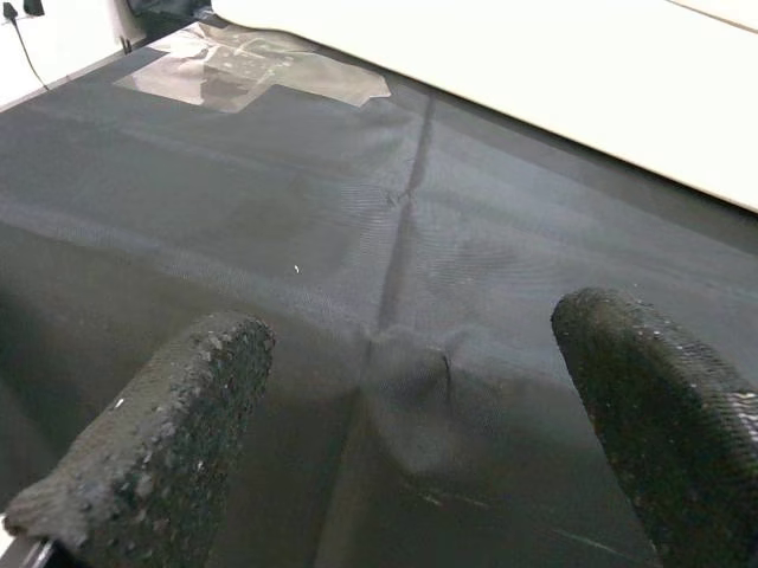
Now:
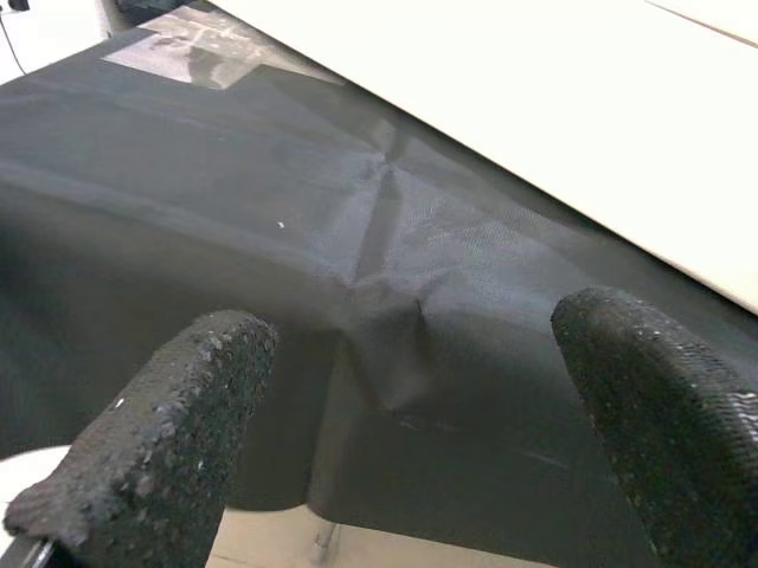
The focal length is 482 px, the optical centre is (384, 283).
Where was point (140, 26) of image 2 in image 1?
[151, 45]
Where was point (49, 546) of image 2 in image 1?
on the gripper
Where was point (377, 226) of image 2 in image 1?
[398, 268]
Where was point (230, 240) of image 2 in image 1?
[242, 287]
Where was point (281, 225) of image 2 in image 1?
[297, 269]
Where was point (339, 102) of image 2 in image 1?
[357, 125]
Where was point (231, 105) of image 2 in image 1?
[244, 132]
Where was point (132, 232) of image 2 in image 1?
[139, 277]
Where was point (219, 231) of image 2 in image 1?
[231, 276]
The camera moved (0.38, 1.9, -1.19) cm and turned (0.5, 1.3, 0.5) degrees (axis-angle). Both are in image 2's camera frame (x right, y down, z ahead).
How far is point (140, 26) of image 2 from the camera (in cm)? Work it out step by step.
Same point in image 1: (151, 45)
Lens distortion: small
With the camera's turn undone = (151, 45) rotated by (-0.5, -1.3, -0.5) degrees = (136, 50)
Parallax in y = 50 - 26 = 24 px
Pixels from centre = 50 - 283 = -233 px
Depth = (focal length * move down - pixels from centre * move ahead) / parallax = (482 * 1.9 - (-233) * (-1.19)) / 24 = (915.8 - 277.27) / 24 = 638.53 / 24 = 26.6 cm
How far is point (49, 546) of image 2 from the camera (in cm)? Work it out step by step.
Same point in image 1: it moves with the camera, so can't triangulate
Depth: about 4.8 cm
